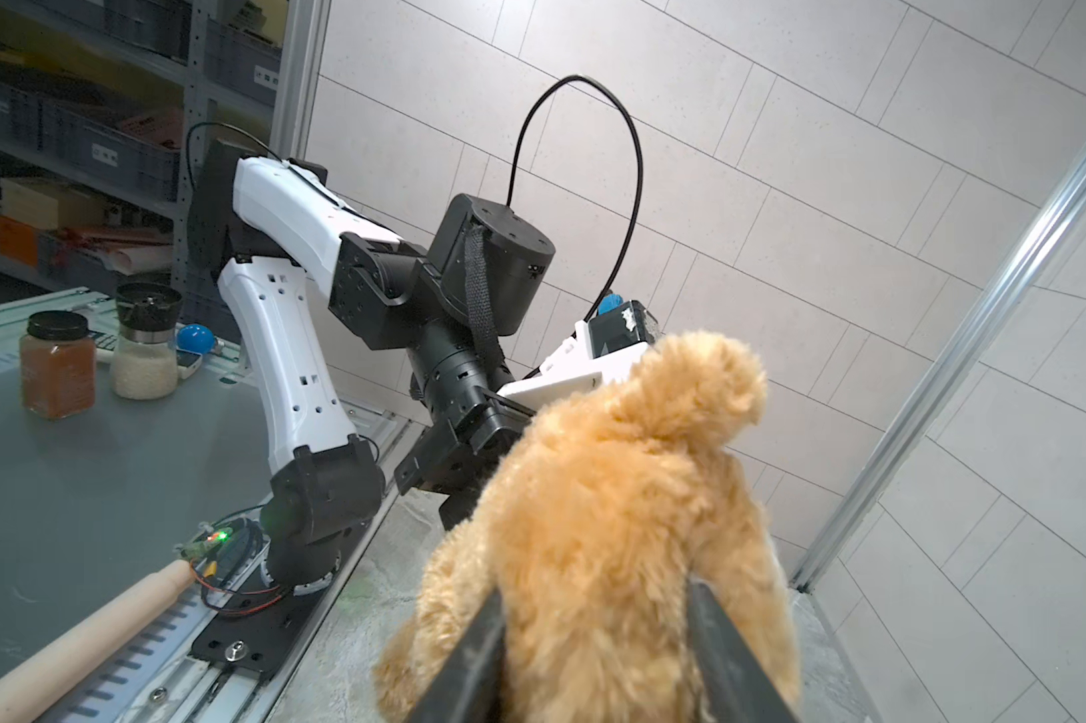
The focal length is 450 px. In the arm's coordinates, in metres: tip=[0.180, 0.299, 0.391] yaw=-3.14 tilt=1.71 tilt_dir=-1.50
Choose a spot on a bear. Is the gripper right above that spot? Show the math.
Bear: at (617, 512)
Spot straight below the gripper: (584, 612)
Gap right in the picture ≈ -0.004 m
Gap up in the picture ≈ -0.002 m
Picture right, in the arm's axes = (cos(yaw), sin(yaw)) = (cos(-3.14), sin(-3.14)) = (-1.000, -0.002)
Picture up, in the arm's axes = (-sin(yaw), cos(yaw)) = (0.002, -1.000)
Move = gap right × picture right + gap up × picture up = -0.004 × (-1.000, -0.002) + (-0.002) × (0.002, -1.000) = (0.004, 0.002) m
Target = tip + move = (0.180, 0.299) + (0.004, 0.002) = (0.184, 0.301) m
Length of the move = √(0.004² + 0.002²) = 0.004 m
Lined up (within 0.02 m)? 0.004 < 0.02, so yes
